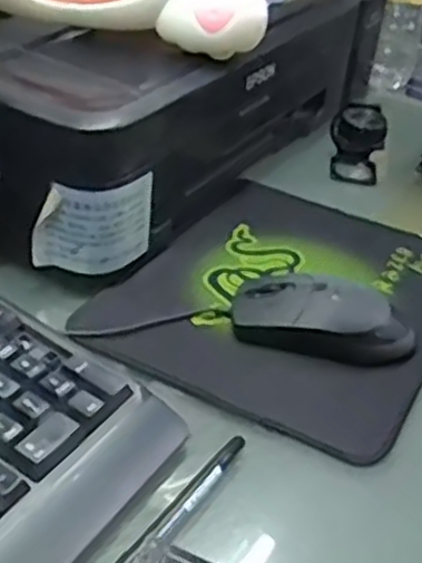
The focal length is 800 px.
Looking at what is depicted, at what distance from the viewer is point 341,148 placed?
0.740 meters

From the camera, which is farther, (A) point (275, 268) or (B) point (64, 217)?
(A) point (275, 268)

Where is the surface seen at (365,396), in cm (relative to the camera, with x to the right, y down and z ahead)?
(9.0, 6.7, 46.6)

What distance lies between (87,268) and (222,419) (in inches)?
5.75

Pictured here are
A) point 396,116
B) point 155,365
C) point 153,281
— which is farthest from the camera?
point 396,116

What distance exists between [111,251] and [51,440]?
0.547ft

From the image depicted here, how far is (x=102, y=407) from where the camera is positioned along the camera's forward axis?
40.5 cm

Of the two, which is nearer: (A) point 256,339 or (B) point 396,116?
(A) point 256,339

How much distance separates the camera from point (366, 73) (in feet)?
2.910

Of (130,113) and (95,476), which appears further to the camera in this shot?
(130,113)

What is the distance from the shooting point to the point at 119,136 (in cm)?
47.5

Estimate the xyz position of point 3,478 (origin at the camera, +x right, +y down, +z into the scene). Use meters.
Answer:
(-0.093, 0.089, 0.359)

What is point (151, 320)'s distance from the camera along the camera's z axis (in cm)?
50.9

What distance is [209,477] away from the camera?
400 millimetres

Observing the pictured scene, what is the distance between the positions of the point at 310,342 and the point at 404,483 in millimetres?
104

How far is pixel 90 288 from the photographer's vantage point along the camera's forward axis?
546mm

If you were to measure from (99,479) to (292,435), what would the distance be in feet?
0.381

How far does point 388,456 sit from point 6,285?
280 mm

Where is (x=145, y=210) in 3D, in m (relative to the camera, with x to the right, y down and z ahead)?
(-0.043, -0.047, 0.531)

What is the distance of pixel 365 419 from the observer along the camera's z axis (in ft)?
1.483

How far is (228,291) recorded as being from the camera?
1.798 ft

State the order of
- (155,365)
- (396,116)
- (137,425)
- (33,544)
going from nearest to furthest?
(33,544) < (137,425) < (155,365) < (396,116)

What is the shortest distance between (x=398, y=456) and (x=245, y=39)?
288mm
